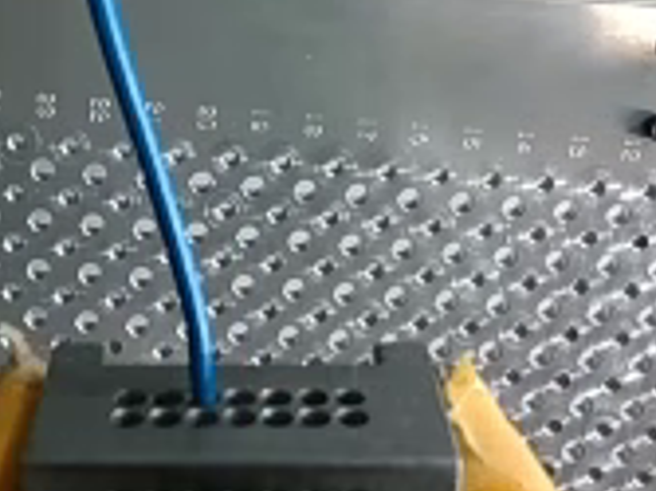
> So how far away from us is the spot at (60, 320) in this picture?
455 mm
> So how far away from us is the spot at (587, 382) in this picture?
485 mm
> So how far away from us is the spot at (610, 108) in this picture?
450 mm
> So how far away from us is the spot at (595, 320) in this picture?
479 mm
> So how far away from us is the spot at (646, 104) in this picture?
451 mm
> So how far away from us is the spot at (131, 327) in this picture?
459 mm
